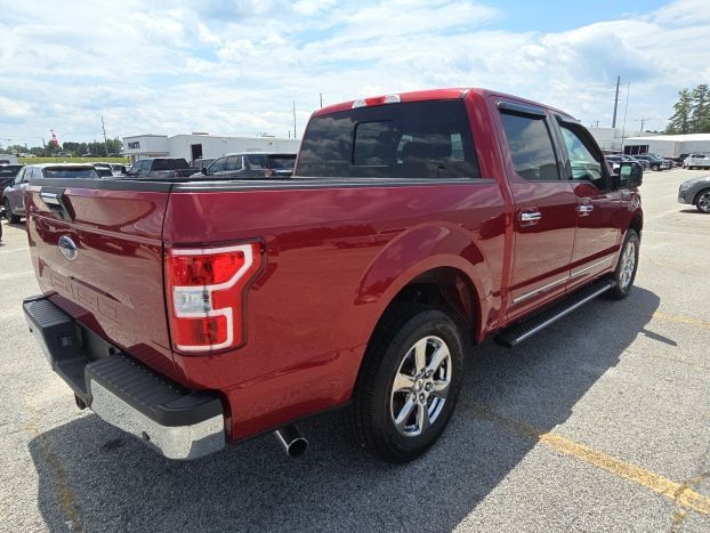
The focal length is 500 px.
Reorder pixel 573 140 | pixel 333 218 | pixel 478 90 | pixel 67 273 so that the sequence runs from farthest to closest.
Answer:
pixel 573 140 → pixel 478 90 → pixel 67 273 → pixel 333 218

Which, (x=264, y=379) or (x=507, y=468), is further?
(x=507, y=468)

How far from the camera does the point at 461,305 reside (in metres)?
2.96

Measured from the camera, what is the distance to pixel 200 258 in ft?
5.38

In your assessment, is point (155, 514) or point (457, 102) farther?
point (457, 102)

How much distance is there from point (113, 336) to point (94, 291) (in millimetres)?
232

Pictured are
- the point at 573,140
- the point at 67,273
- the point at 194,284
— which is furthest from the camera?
the point at 573,140

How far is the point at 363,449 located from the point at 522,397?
54.4 inches

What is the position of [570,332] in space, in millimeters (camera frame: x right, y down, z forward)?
(1975, 608, 4600)

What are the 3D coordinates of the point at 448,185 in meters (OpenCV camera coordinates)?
(0.49, -0.43, 2.67)

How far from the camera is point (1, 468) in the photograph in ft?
8.60

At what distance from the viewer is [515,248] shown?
10.4ft

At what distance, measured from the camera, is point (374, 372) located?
7.64ft

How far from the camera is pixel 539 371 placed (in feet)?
12.4

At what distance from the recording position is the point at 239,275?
171 centimetres

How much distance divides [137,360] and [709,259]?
874 cm

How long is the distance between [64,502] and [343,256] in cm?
177

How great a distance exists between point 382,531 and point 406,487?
0.31 m

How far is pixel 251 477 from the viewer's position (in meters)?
2.52

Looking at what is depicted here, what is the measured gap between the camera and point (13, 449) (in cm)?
280

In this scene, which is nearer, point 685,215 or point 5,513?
point 5,513

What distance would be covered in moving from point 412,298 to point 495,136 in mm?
1180

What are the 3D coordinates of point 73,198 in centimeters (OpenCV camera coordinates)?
(-124, -30, 222)
